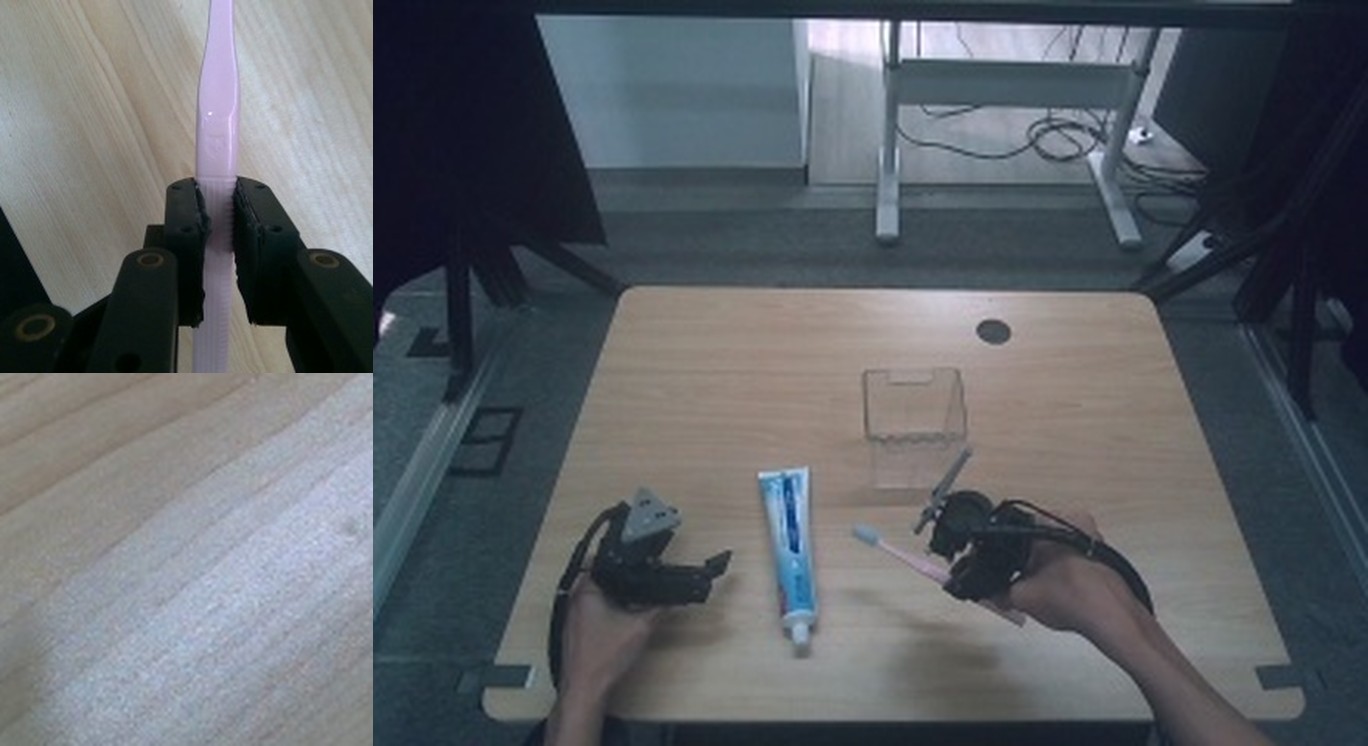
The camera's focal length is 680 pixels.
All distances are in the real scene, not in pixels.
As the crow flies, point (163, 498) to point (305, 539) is 2.9 centimeters.
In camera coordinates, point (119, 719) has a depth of 11.5 centimeters.
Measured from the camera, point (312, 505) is 13.1 centimeters away.
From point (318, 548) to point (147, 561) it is 3.2 centimeters.
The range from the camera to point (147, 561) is 12.7 centimeters.
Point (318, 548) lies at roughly 12.7 centimeters from the camera.
